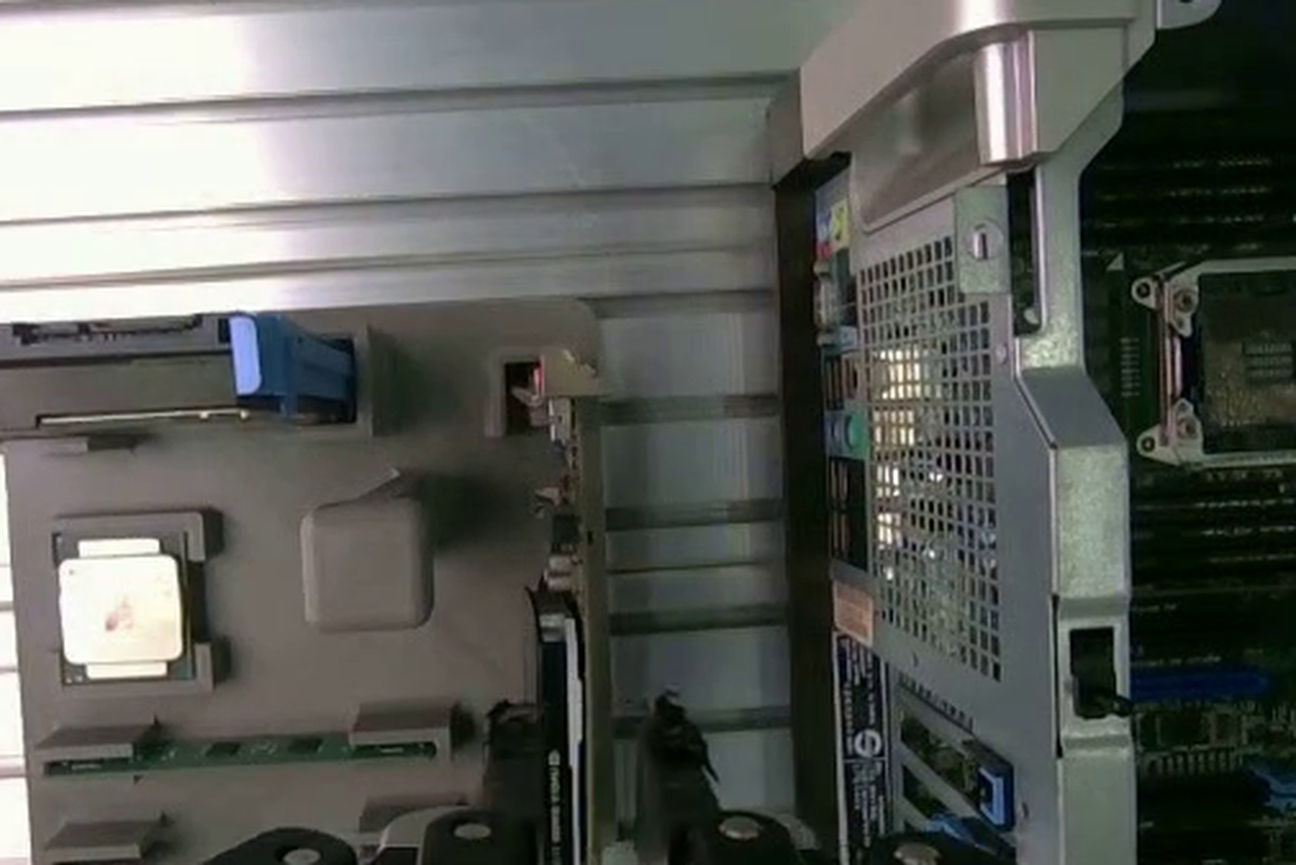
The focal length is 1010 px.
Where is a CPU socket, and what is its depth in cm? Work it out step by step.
Location: (1258, 334)
Edges: (1248, 261), (1254, 463)
Span in pixels = √((1254 − 1248)² + (463 − 261)²) = 202 px
True span ≈ 7.4 cm
Depth = focal length × true span / span in pixels = 1010 × 7.4 / 202 = 37.0 cm
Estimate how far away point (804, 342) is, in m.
0.362
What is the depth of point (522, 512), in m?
0.374
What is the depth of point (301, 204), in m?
0.375
